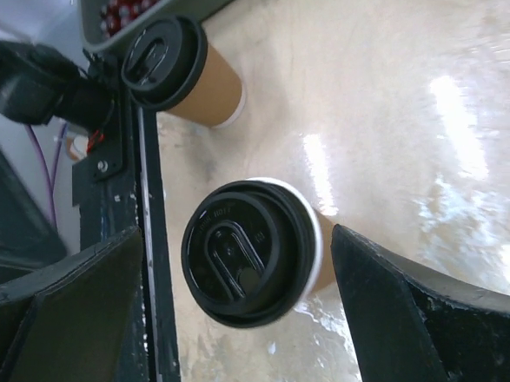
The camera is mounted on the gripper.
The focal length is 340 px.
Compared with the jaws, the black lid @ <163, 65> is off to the left.
